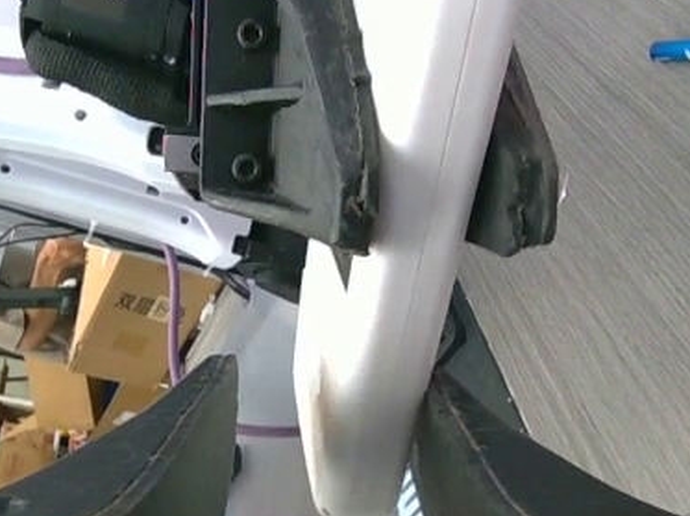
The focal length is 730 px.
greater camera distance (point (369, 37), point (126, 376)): point (126, 376)
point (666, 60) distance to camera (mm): 392
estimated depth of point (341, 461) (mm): 133
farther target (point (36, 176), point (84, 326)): point (84, 326)
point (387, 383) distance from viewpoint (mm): 123
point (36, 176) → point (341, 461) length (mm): 354
